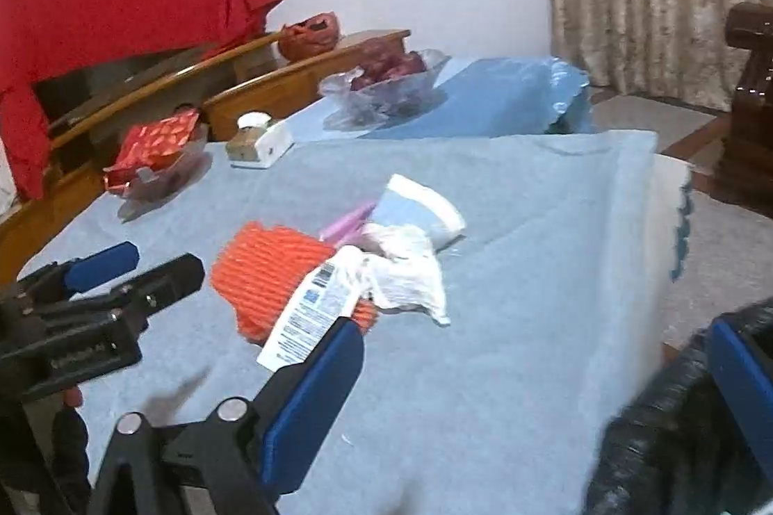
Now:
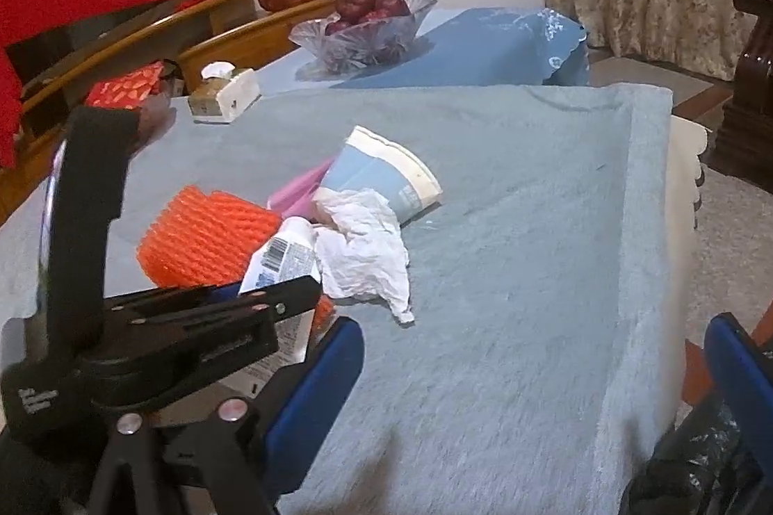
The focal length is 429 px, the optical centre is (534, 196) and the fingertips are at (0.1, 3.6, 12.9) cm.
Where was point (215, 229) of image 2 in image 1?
[277, 256]
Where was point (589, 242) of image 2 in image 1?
[581, 263]
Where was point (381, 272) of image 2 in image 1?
[423, 287]
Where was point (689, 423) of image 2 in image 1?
[651, 385]
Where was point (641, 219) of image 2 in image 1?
[621, 244]
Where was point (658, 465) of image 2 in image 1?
[625, 414]
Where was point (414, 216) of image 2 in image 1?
[445, 245]
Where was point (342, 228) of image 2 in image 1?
[388, 254]
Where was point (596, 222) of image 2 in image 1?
[587, 247]
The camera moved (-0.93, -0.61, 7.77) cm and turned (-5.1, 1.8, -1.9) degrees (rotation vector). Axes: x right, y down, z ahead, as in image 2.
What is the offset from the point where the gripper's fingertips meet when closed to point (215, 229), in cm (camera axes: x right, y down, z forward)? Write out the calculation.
Same point in image 1: (277, 256)
Lens distortion: too large to triangulate
Estimated depth ≈ 21.5 cm
Right of the camera ≈ -20.2 cm
Down from the camera ≈ 2.1 cm
Offset = (right, down, depth) − fingertips = (-20.2, 2.1, 21.5) − (0.1, 3.6, 12.9) = (-20.3, -1.5, 8.6) cm
Would the fingertips close on that exact spot? no
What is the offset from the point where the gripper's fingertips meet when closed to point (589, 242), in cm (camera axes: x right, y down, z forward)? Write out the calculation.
Same point in image 1: (581, 263)
Lens distortion: small
With the camera's turn undone = (581, 263) rotated by (5.1, -1.8, 1.9) degrees = (565, 225)
Parallax in x = 565 − 589 = -24 px
Pixels from centre = 565 − 534 = 31 px
Depth = (focal length × move right − pixels from centre × move ahead) ÷ parallax = (429 × (-0.93) − 31 × 7.77) ÷ (-24) = (-398.97 − 240.87) ÷ (-24) = -639.84 ÷ (-24) = 26.7 cm
Right of the camera = (x − centre x) × depth ÷ focal length = (589 − 534) × 26.7 ÷ 429 = 3.4 cm
Down from the camera = (y − centre y) × depth ÷ focal length = (242 − 196) × 26.7 ÷ 429 = 2.9 cm
Offset = (right, down, depth) − fingertips = (3.4, 2.9, 26.7) − (0.1, 3.6, 12.9) = (3.3, -0.7, 13.8) cm
Would the fingertips close on that exact spot? no
